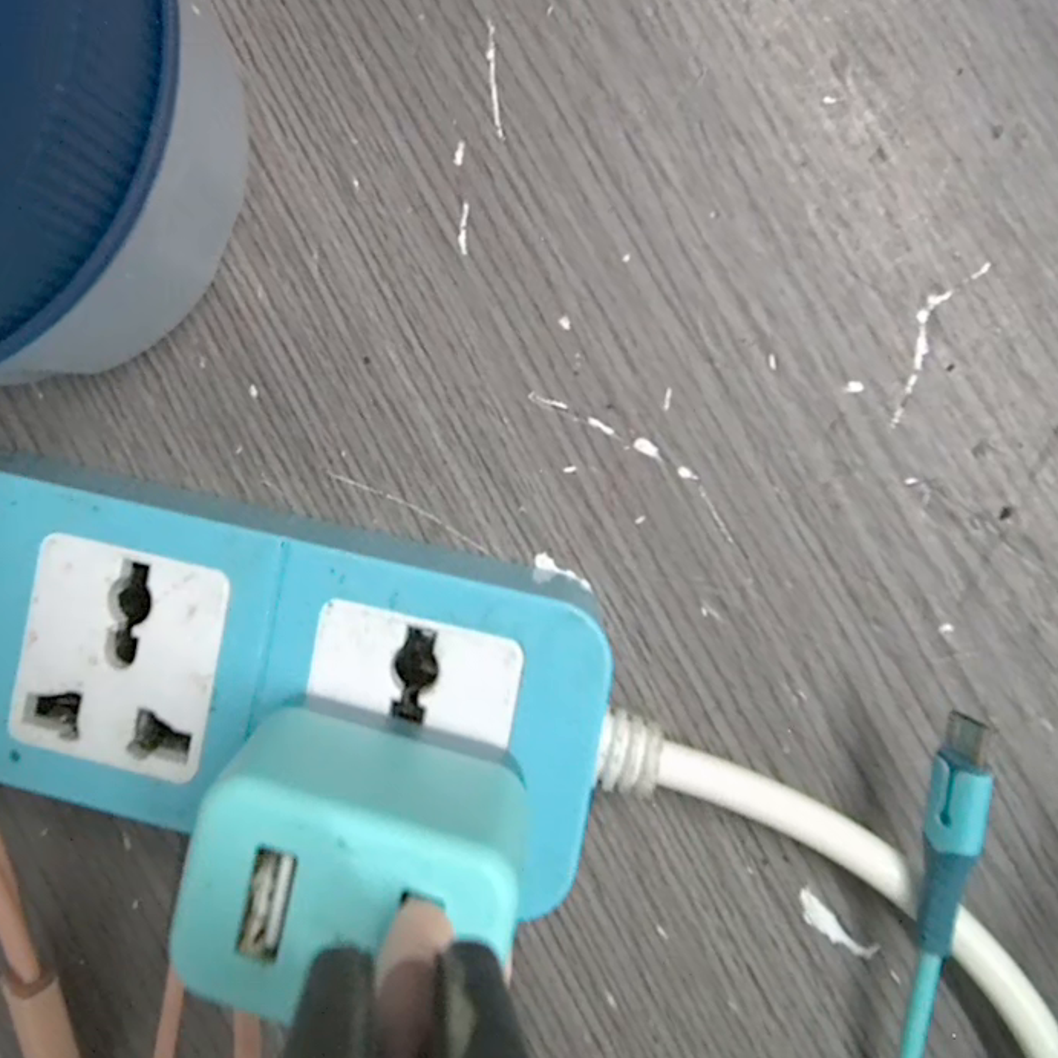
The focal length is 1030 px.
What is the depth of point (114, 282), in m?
0.145
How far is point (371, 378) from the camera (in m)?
0.194
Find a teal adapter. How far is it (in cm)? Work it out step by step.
Position in the image: (352, 816)
Edges: (189, 850), (519, 897)
Span in the image = sqrt((519 - 189)**2 + (897 - 850)**2) = 333 px
Actual span ~ 3.7 cm
Depth = focal length * actual span / span in the image = 1030 * 3.7 / 333 = 11.4 cm
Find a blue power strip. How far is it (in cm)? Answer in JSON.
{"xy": [57, 631], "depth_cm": 16.6}
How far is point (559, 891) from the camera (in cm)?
15.6
